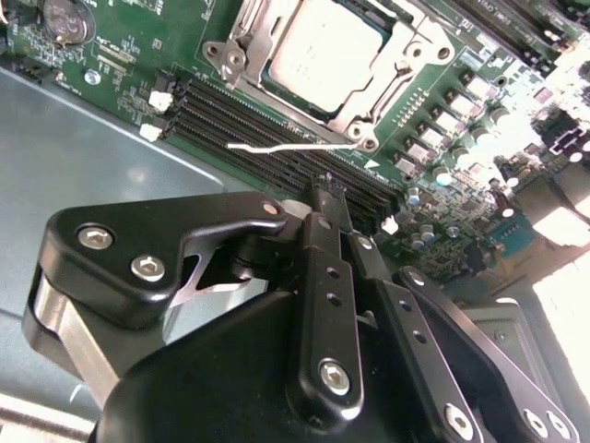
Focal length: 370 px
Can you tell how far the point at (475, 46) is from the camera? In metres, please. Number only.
0.163

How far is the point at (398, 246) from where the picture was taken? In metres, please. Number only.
0.248

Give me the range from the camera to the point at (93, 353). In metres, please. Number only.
0.066

